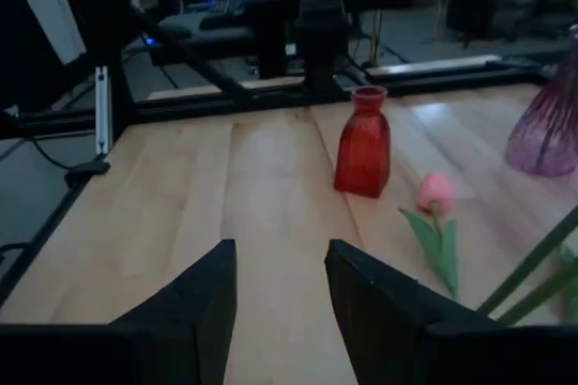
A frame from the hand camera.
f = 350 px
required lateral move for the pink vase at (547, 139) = right
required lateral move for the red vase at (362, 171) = right
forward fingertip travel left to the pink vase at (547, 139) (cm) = 27.2
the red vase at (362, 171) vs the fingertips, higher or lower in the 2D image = higher
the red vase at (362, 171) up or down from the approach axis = down
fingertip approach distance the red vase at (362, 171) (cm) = 26.1
